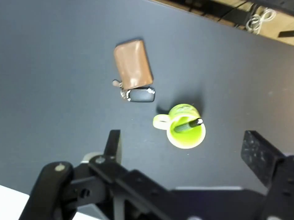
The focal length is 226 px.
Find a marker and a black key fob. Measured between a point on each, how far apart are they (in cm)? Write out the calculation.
Marker: at (189, 125), depth ~ 52.5 cm
Black key fob: at (141, 95), depth ~ 60.0 cm
Gap across the image ~ 13.4 cm
Depth gap = 60.0 - 52.5 = 7.5 cm
Total distance = sqrt(gap across the image**2 + depth gap**2) = sqrt(13.4**2 + 7.5**2) = 15.4 cm
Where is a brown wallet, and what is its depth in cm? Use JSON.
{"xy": [133, 63], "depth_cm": 56.2}
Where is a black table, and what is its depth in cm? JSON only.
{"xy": [35, 92], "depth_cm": 64.3}
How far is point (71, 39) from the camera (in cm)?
58.3
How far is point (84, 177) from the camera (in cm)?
11.1
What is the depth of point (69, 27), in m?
0.574
